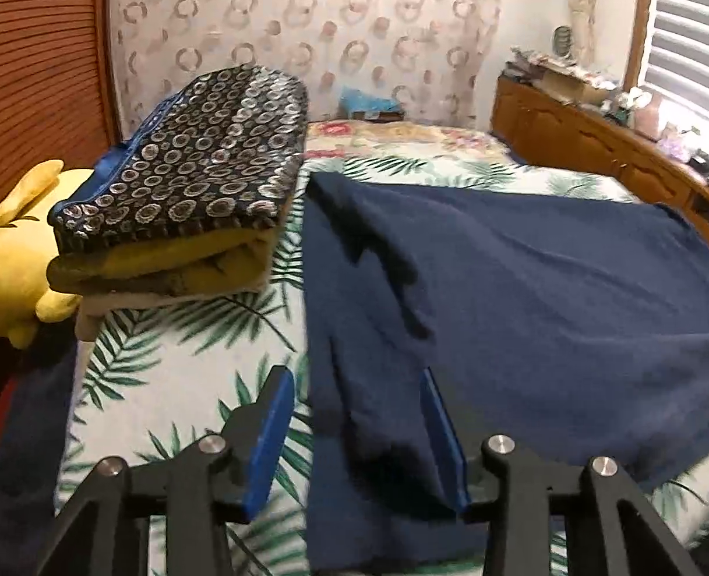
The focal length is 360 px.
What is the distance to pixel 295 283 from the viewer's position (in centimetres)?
24.8

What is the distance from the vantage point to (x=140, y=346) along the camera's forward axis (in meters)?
0.196

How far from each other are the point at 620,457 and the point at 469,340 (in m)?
0.122

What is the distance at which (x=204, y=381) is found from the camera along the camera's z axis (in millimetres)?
184

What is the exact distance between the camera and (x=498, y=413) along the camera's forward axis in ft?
0.560

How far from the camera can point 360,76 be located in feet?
6.006

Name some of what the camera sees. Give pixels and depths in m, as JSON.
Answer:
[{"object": "bed", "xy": [176, 363], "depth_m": 0.190}]

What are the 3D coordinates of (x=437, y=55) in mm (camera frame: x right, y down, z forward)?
(495, -1392, 1780)

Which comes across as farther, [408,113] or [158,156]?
[408,113]

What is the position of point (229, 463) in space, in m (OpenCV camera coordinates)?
(-0.029, 0.040, 0.071)

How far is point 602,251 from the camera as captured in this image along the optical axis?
0.989 feet

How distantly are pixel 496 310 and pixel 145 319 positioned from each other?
239 mm

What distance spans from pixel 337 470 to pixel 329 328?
87 mm

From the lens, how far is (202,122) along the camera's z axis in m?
0.300

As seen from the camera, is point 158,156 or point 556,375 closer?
point 556,375

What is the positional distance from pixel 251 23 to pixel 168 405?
2.057 metres

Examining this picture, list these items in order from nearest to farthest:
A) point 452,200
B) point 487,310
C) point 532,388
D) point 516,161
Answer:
1. point 532,388
2. point 487,310
3. point 452,200
4. point 516,161

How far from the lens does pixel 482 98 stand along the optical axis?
202.2 centimetres
